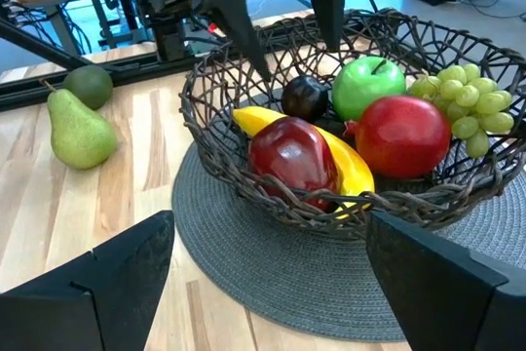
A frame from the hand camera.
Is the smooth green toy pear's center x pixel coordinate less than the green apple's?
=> yes
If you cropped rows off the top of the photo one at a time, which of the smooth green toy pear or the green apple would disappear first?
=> the green apple
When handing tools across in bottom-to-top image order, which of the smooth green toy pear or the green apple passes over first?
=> the smooth green toy pear
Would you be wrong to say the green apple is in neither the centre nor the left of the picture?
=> no
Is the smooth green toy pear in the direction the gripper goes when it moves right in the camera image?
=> no
